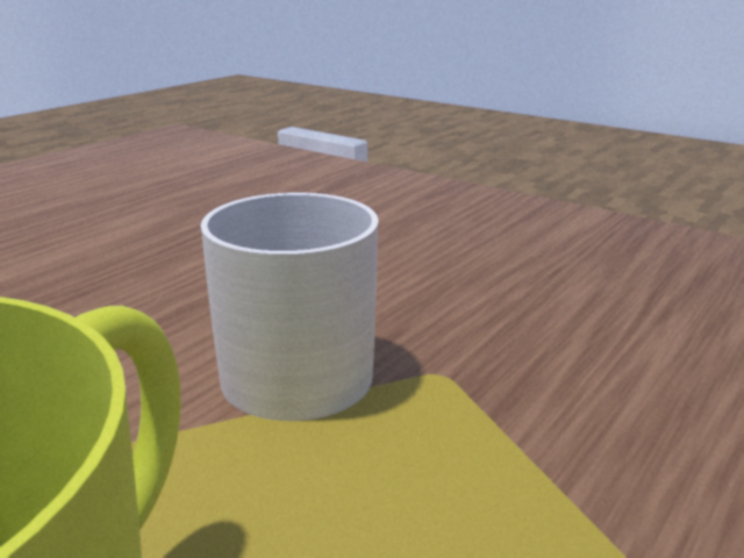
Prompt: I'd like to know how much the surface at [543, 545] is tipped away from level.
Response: 0°

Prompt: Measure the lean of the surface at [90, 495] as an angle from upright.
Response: 2°

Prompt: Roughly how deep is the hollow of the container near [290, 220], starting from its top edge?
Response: 2.4 inches

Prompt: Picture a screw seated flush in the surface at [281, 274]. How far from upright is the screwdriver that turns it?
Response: 90°

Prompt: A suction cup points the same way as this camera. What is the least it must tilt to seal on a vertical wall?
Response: 24°

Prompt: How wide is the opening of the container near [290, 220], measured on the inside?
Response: 2.3 inches

